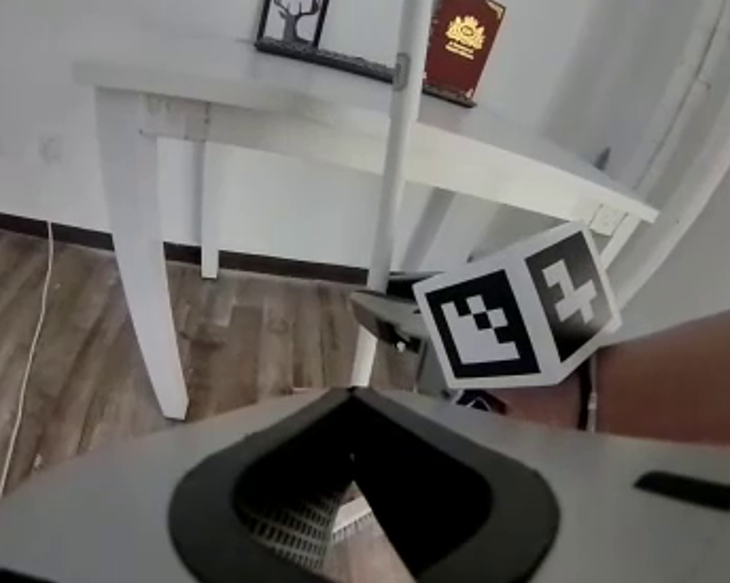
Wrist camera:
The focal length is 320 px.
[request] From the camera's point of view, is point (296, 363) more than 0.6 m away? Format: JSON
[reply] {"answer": true}
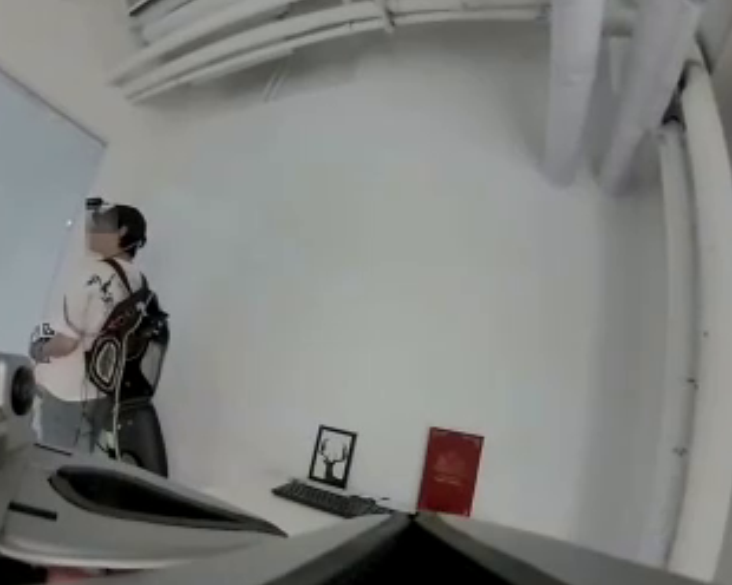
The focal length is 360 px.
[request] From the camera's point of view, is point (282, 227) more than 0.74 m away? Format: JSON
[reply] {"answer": true}
